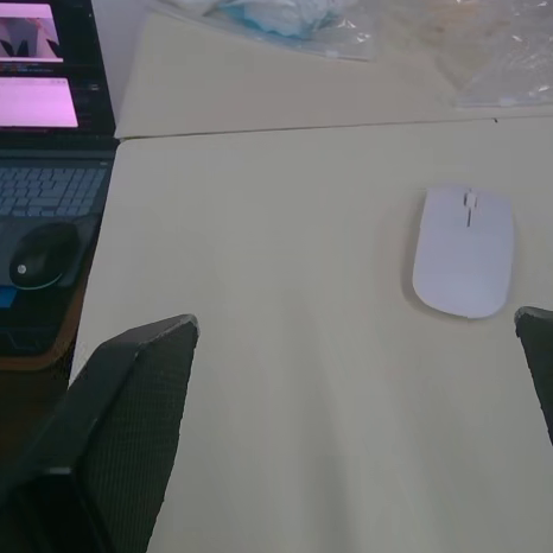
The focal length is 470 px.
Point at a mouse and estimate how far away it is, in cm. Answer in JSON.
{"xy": [466, 236], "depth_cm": 29.0}
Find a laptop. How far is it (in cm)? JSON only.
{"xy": [11, 171], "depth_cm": 63.6}
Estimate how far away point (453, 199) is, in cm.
31.3
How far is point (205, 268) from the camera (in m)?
0.282
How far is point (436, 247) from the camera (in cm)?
28.5
